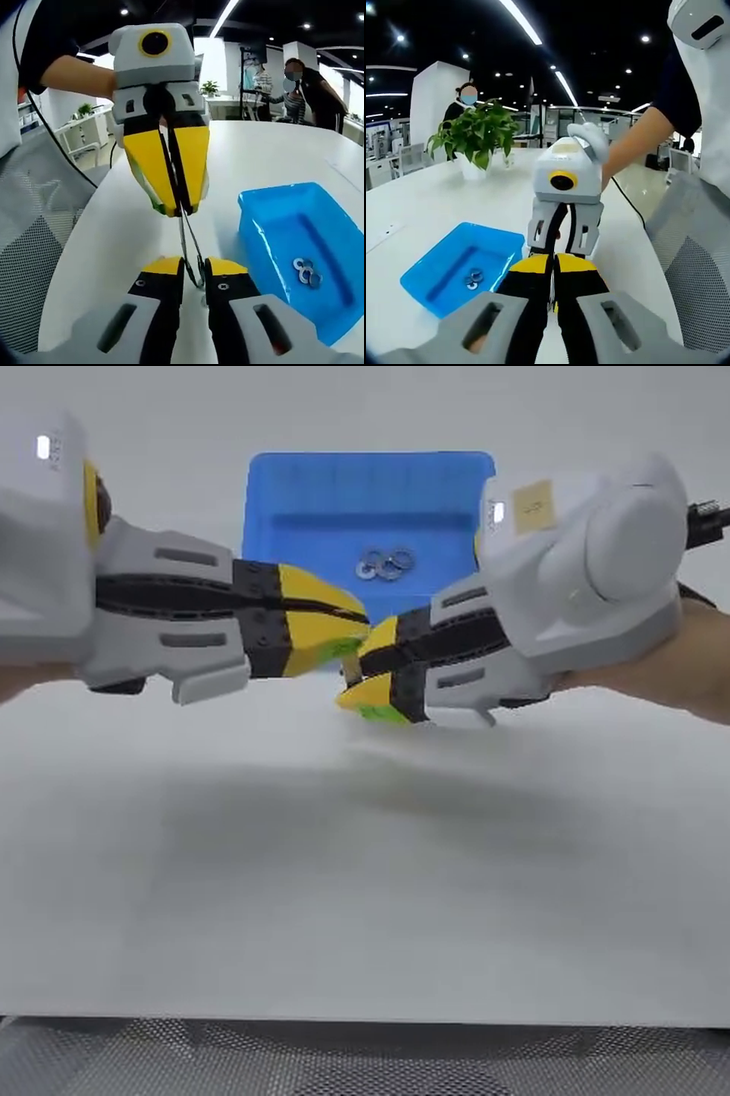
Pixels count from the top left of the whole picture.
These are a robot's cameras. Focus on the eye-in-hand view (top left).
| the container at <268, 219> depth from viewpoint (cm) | 17 |
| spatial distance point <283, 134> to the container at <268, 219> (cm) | 51 |
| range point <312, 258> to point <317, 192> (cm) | 9 |
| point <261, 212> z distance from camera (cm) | 17 |
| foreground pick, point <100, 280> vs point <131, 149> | point <131, 149> |
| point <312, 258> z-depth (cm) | 12 |
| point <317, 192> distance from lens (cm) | 15 |
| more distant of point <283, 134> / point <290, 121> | point <290, 121> |
